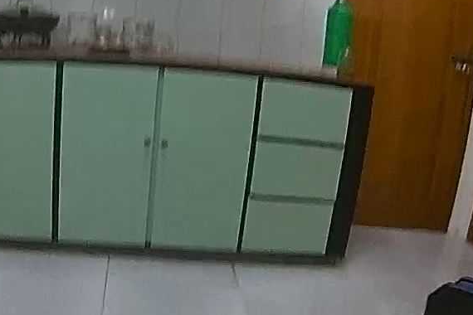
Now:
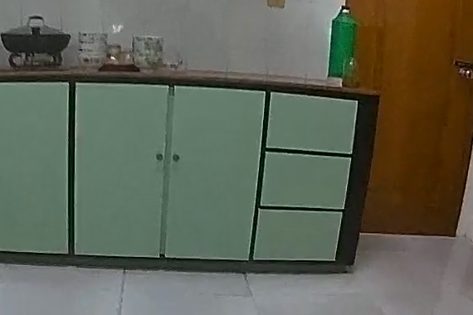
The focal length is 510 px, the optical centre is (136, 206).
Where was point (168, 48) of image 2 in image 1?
[159, 32]
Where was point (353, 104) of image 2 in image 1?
[347, 94]
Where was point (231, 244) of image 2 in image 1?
[219, 234]
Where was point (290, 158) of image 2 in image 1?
[282, 148]
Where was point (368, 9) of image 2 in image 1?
[365, 0]
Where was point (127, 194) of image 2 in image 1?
[113, 180]
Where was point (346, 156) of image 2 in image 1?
[339, 147]
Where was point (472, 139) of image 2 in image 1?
[466, 135]
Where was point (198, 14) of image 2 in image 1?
out of view
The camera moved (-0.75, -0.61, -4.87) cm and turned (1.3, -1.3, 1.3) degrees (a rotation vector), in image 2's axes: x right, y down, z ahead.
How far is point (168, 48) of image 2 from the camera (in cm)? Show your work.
In image 1: (159, 32)
Lens distortion: too large to triangulate
Estimated depth ≈ 229.8 cm
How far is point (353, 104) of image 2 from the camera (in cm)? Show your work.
In image 1: (347, 94)
Lens distortion: too large to triangulate
Estimated depth ≈ 181.7 cm
